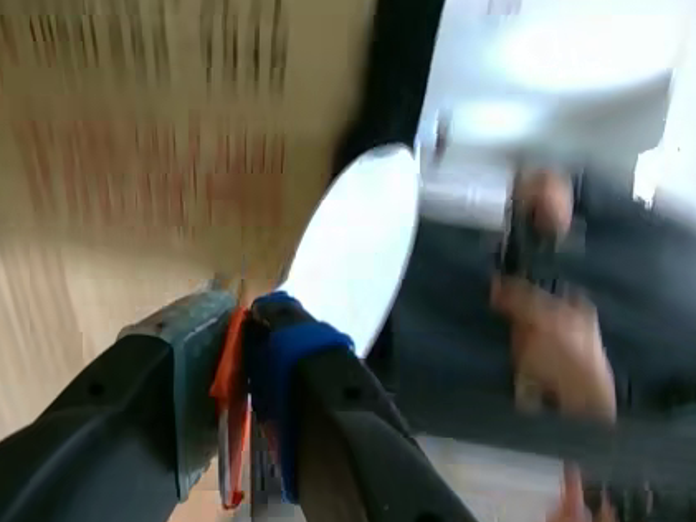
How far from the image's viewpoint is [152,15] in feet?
0.438

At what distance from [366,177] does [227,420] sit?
6.9 cm

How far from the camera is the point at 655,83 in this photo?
2643 mm

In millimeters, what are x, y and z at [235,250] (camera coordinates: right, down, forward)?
(-29, -3, 166)

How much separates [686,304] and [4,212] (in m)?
0.988

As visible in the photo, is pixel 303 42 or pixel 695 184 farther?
pixel 695 184

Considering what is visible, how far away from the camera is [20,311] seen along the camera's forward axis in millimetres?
207

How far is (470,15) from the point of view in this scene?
2682mm

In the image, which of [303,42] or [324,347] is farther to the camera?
[303,42]

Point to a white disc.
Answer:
(352, 248)

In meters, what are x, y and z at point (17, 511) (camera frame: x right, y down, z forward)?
(-0.033, 0.025, 0.061)

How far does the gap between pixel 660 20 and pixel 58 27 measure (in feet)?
9.248

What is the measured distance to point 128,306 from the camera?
0.300 metres

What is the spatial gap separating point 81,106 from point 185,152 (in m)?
0.027

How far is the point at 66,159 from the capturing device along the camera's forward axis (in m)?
0.158

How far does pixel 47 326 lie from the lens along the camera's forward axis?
226 mm

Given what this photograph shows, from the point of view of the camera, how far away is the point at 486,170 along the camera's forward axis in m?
2.969

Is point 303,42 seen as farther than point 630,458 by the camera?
No
